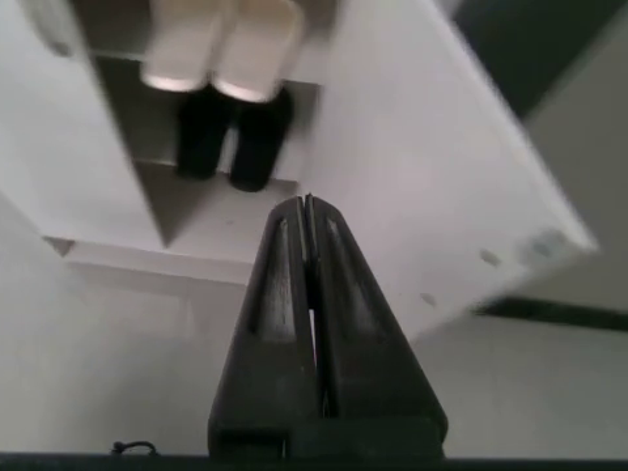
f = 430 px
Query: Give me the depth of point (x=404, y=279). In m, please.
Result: 0.388 meters.
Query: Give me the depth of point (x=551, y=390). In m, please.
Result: 1.092 meters.
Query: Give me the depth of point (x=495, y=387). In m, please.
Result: 1.073 meters.
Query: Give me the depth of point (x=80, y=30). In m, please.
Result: 0.410 meters.
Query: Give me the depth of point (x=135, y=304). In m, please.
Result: 1.014 meters.
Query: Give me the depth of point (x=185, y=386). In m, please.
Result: 0.965 meters.
